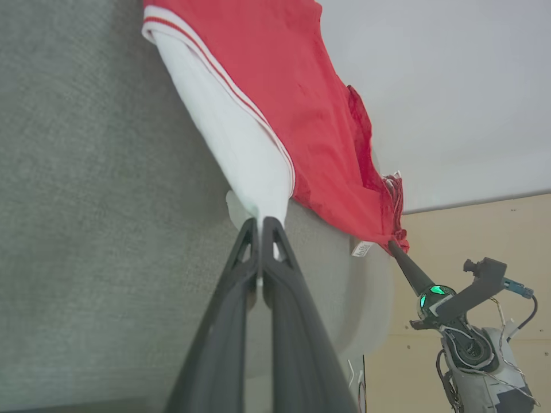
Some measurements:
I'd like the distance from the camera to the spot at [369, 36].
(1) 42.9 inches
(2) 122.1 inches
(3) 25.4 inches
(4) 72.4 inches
3

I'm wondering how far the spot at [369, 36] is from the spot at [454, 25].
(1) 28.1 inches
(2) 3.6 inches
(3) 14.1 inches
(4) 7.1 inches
4

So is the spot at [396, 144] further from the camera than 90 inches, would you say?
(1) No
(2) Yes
1

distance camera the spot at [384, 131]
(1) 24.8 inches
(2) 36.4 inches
2

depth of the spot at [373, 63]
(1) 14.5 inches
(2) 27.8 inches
2

